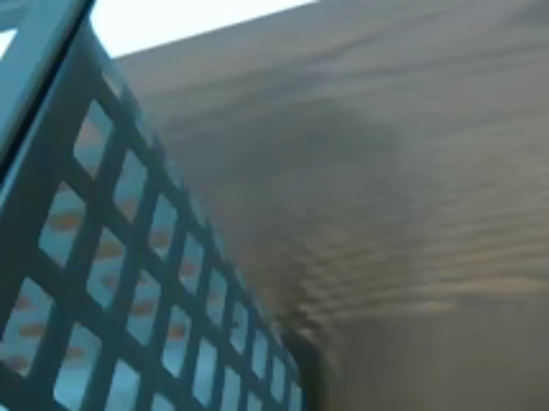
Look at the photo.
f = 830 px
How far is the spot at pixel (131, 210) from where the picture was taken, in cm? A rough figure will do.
That's 31 cm.
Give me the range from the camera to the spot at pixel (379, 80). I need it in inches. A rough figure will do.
That's 25 in.
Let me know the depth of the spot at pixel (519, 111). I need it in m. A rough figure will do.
It's roughly 0.55 m from the lens.
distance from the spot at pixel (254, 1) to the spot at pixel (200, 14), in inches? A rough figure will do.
Approximately 2 in.
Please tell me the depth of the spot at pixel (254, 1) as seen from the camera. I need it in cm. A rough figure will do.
Roughly 77 cm from the viewpoint.
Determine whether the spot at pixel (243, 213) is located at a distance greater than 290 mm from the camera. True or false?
True.
